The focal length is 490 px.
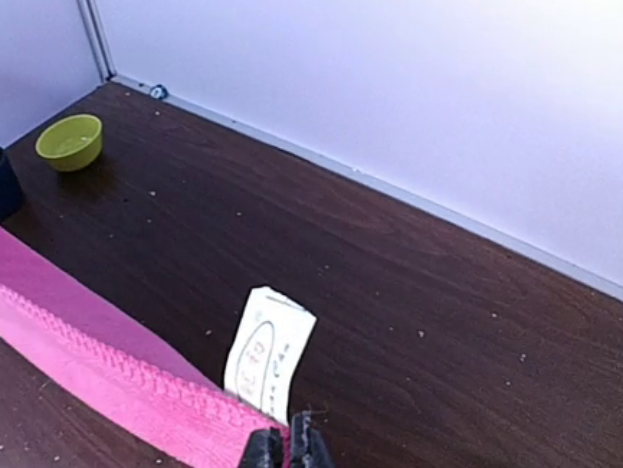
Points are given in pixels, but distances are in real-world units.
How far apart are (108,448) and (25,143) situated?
614 mm

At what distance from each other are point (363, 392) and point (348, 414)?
0.027 m

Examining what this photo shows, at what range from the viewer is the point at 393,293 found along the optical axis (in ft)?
1.771

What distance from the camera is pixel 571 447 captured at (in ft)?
1.311

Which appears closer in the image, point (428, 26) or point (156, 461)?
point (156, 461)

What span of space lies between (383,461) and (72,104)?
83.9 cm

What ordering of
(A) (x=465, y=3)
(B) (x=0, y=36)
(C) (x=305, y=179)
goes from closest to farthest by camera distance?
(A) (x=465, y=3) < (C) (x=305, y=179) < (B) (x=0, y=36)

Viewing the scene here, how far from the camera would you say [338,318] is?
519mm

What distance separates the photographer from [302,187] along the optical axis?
2.174 ft

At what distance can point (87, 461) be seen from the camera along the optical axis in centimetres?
40.9

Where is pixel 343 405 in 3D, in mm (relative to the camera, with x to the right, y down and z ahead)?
(32, 165, 452)

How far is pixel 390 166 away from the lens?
2.145 feet

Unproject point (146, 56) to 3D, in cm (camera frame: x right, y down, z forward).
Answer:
(-31.4, -33.5, 85.0)

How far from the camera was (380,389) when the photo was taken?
0.462 m

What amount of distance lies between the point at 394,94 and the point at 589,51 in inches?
9.65

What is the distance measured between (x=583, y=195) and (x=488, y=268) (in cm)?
14.1

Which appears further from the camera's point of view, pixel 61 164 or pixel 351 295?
pixel 61 164

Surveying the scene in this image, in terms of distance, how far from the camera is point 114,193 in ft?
2.204

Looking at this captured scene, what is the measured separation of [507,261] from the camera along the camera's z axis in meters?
0.559

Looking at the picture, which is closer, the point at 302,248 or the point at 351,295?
the point at 351,295

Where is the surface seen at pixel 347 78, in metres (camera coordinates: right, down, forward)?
(0.047, -0.198, 0.602)

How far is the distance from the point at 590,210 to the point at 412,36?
28.6 centimetres

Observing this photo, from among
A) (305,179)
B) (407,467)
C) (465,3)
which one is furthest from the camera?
(305,179)
